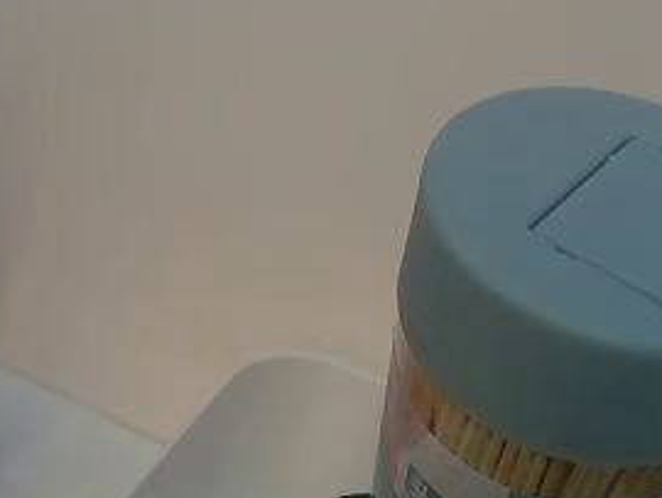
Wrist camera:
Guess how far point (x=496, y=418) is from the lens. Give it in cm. Approx. 10 cm.
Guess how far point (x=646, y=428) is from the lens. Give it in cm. Approx. 9 cm.
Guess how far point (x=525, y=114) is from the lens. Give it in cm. Approx. 12 cm.
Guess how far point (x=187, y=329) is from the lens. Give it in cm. Approx. 41 cm.
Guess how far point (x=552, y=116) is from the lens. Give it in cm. Approx. 12 cm.
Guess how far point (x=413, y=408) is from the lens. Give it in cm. Approx. 11 cm.
